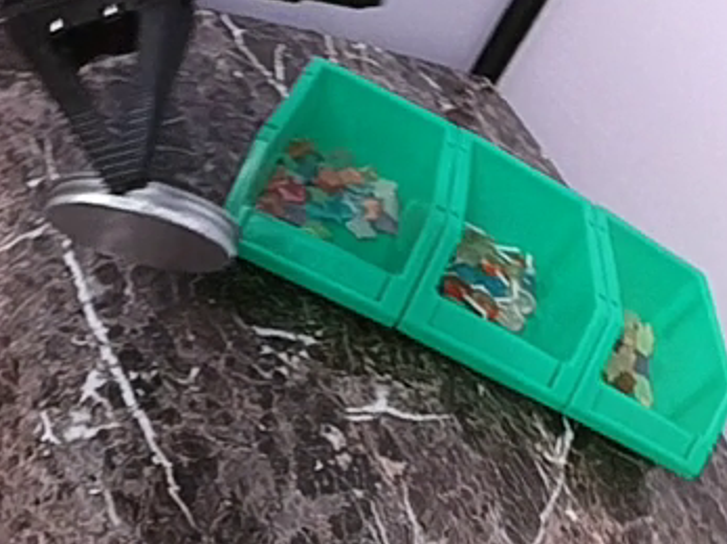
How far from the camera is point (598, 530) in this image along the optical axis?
0.415 m

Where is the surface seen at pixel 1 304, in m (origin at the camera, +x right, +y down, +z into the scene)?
(-0.188, 0.015, 0.340)

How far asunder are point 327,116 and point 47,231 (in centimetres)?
22.9

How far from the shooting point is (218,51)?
0.631 meters

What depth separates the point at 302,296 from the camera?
0.445 meters

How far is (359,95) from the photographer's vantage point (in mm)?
518

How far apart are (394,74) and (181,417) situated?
516mm

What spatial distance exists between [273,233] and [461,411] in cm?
15.9

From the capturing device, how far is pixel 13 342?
12.93 inches

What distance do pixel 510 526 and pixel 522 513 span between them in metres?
0.015

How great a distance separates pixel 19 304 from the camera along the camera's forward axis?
34.6cm

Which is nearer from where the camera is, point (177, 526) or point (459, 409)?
point (177, 526)

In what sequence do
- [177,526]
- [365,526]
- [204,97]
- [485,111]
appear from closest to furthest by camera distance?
1. [177,526]
2. [365,526]
3. [204,97]
4. [485,111]

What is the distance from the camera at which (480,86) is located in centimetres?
84.5

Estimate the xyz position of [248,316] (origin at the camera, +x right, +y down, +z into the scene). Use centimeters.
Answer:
(-6.7, 2.6, 41.3)

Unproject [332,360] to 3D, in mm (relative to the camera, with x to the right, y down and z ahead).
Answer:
(-18, 52, 418)

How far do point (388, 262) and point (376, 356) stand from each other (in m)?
0.080

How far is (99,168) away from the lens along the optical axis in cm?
24.5

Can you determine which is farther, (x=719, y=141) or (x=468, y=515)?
(x=719, y=141)

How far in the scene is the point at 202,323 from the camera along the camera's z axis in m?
0.393

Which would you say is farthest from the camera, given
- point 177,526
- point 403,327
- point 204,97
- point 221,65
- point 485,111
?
point 485,111

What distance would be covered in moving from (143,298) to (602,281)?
0.960 ft
